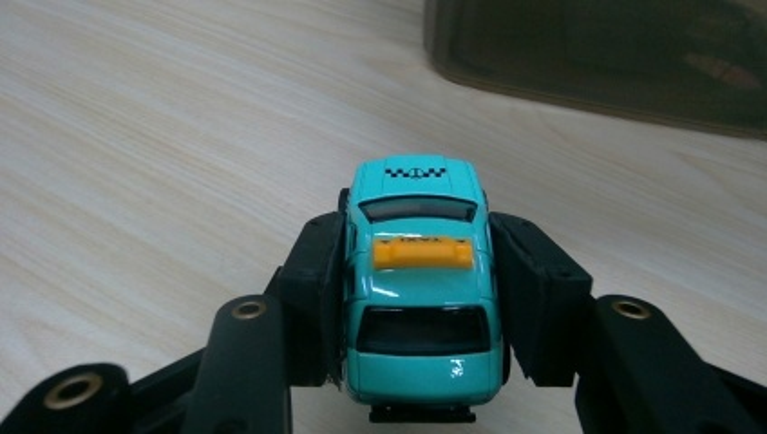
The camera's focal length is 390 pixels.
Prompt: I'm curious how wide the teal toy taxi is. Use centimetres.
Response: 3.0

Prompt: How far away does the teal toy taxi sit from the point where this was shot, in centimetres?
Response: 7.6

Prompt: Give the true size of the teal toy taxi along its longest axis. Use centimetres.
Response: 5.7

